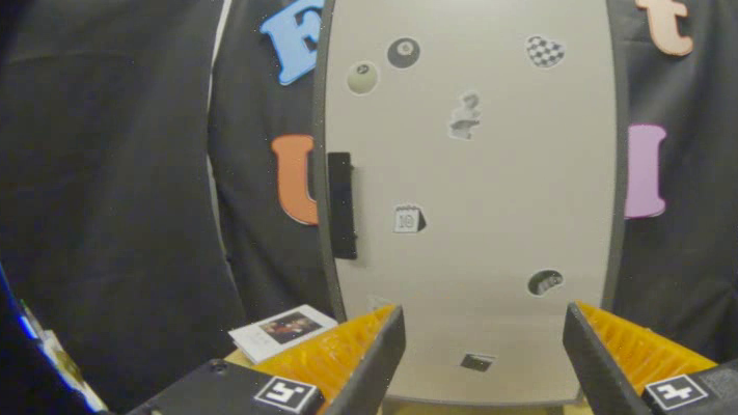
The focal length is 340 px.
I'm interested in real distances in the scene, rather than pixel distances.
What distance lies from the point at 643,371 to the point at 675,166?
0.974 metres

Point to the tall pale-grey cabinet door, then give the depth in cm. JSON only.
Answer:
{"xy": [509, 216], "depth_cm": 37.2}

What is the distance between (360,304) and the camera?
475mm

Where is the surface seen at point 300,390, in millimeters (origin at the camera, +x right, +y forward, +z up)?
(-24, 82, -58)

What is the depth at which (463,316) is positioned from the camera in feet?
1.385

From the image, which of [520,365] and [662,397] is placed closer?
[662,397]

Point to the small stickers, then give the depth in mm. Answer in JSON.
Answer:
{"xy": [466, 115], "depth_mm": 367}

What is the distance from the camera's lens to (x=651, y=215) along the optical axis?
2.323 ft

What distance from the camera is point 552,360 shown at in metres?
0.391

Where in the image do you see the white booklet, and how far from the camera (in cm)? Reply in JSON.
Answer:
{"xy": [281, 330], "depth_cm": 77.9}

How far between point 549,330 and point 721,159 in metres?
0.865

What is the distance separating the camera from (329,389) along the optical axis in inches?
3.63

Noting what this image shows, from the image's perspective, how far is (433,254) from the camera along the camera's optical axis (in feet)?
1.372

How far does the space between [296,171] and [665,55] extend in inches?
47.01

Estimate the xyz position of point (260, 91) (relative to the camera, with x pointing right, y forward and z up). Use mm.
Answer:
(-404, 1083, 436)

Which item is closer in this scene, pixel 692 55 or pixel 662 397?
pixel 662 397

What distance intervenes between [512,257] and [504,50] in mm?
290

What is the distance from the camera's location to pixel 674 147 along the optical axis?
25.38 inches

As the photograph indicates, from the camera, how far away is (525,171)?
35.5cm

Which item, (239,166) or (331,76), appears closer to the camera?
(331,76)
